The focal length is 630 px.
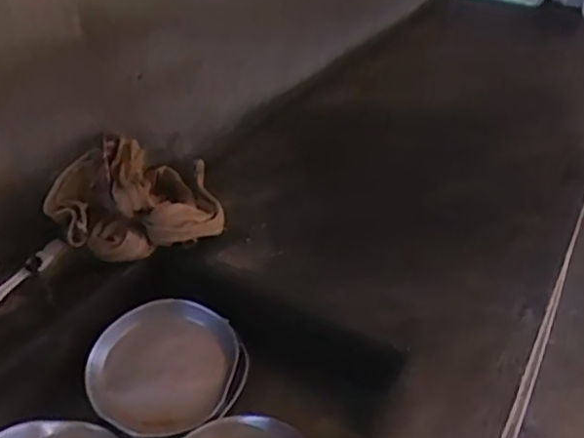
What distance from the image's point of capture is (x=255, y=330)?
0.911 metres

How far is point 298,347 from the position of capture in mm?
898

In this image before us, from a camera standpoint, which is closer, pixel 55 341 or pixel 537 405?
pixel 55 341

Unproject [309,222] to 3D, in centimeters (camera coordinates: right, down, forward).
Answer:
(3.7, 0.8, 129.6)

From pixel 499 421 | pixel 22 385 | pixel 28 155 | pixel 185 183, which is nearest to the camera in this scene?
pixel 499 421

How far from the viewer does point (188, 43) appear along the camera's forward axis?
1.183m

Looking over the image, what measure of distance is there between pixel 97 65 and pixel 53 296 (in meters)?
0.347

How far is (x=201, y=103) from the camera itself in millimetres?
1266

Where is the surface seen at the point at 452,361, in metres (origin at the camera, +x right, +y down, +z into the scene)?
(0.217, 0.192, 0.839)

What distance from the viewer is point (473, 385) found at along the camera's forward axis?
774 mm

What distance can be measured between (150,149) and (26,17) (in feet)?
1.097

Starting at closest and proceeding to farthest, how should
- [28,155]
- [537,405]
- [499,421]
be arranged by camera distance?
[499,421] → [28,155] → [537,405]

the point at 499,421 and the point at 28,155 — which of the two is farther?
the point at 28,155

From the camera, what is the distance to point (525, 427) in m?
1.572

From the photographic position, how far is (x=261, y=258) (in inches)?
38.16

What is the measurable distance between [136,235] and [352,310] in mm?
336

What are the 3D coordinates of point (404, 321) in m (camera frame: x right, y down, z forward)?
(0.153, 0.139, 0.851)

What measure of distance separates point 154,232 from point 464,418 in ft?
1.689

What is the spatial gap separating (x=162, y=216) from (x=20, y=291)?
0.215 metres

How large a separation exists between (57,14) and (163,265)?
1.230ft

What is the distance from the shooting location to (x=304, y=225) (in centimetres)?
129.3

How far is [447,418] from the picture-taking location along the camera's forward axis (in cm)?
72.9
